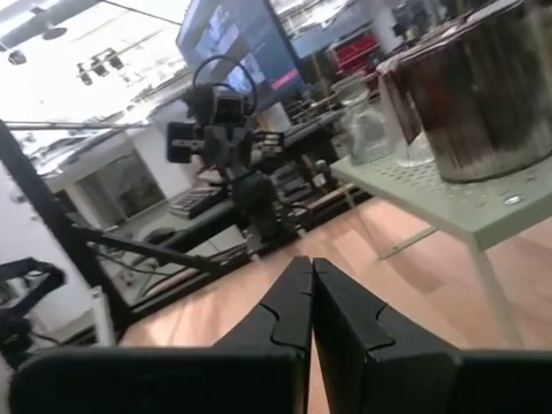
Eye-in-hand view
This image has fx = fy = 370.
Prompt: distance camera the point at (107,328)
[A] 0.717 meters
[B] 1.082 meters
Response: [A] 0.717 meters

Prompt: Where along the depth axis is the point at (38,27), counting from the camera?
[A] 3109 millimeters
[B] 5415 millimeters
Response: [A] 3109 millimeters

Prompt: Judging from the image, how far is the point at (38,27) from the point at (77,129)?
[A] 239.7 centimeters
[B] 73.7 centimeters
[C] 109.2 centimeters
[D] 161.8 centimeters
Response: [C] 109.2 centimeters

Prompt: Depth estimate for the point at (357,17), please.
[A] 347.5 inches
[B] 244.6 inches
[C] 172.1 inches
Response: [C] 172.1 inches

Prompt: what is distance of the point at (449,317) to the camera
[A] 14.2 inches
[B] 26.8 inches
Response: [A] 14.2 inches

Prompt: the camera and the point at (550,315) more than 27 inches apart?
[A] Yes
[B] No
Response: [B] No

